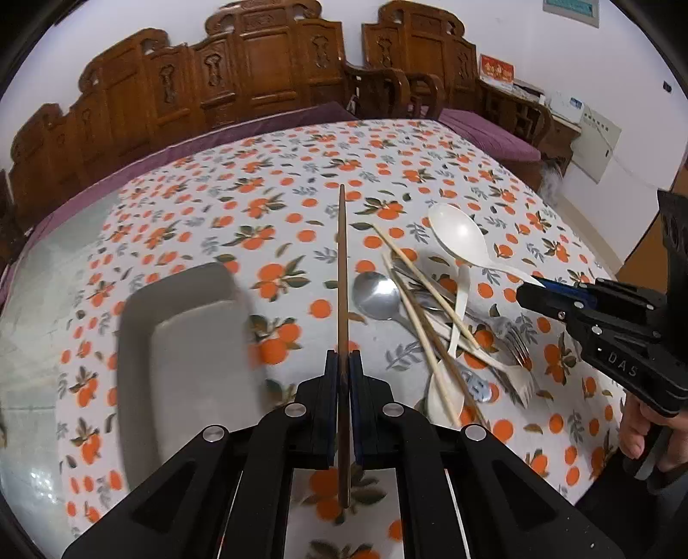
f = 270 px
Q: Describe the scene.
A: A table with a fruit-patterned cloth holds a grey bin and a loose pile of spoons, forks and chopsticks. Black gripper arms reach in from the bottom, and a hand at the right holds another black gripper with a white spoon. Carved wooden seating with purple cushions stands behind the table.
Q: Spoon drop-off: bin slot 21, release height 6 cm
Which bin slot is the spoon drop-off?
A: The spoon drop-off is bin slot 21.
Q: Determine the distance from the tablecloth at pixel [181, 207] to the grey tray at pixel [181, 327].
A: 24.1 cm
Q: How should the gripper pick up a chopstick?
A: Close the jaws gently across its thin middle so it stays balanced and doesn't roll.
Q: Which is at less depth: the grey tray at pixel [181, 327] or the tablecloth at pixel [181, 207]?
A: the grey tray
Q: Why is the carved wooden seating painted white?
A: It isn't painted white; the carved wooden seating is brown.
